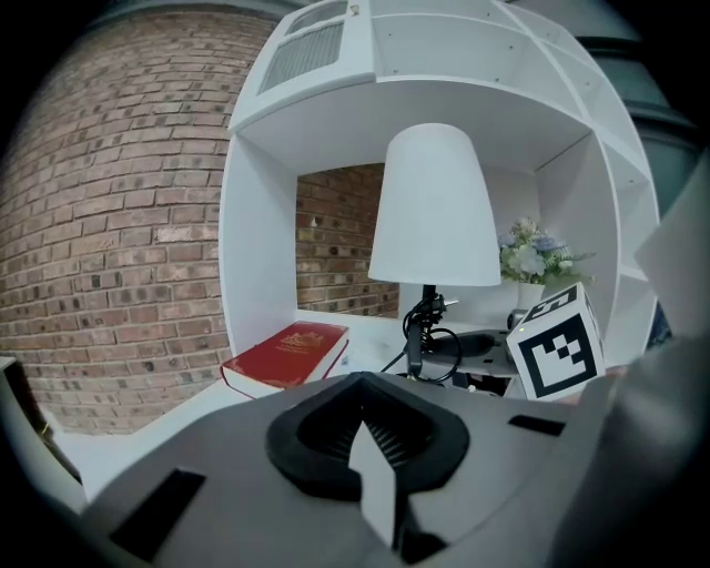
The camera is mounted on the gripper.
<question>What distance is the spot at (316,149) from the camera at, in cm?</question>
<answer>~31.9cm</answer>
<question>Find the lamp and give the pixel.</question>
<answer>(435,211)</answer>
